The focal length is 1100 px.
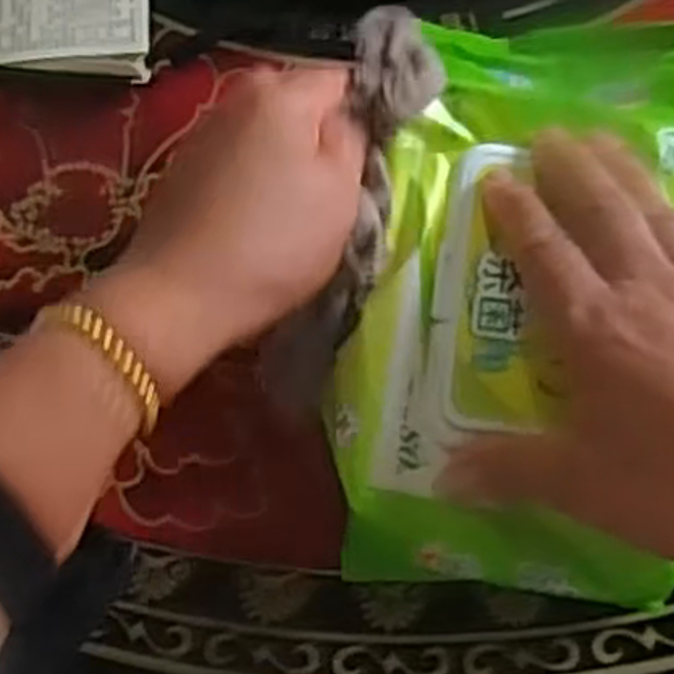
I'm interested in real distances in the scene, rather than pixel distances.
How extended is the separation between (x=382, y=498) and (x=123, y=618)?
0.110 meters

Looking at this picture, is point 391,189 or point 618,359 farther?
point 391,189

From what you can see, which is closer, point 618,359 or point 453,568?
point 618,359

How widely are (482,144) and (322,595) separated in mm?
180

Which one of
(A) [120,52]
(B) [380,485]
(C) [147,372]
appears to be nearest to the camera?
(C) [147,372]

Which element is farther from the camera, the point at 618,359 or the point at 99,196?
the point at 99,196

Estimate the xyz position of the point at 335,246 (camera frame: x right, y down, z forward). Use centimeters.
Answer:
(-0.1, -3.0, 35.7)

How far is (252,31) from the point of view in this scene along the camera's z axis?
0.472m

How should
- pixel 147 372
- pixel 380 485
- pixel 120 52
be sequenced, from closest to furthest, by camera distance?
pixel 147 372 < pixel 380 485 < pixel 120 52

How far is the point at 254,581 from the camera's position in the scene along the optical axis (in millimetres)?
413

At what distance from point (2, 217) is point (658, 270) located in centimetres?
26.1

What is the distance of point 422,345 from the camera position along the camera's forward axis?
0.395 m

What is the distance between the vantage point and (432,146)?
1.363ft

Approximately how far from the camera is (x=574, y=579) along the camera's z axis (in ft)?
1.249

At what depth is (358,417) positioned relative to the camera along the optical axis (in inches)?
15.16

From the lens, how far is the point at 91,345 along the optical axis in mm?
305

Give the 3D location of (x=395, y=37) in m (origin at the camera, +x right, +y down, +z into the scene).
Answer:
(0.022, -0.112, 0.408)

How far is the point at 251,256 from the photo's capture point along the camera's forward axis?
328 millimetres

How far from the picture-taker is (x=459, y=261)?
0.402 meters

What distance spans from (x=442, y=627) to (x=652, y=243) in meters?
0.158

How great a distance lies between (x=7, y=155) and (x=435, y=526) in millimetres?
235

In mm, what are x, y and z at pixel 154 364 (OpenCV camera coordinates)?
(-52, 8, 315)

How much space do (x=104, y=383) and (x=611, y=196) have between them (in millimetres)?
182
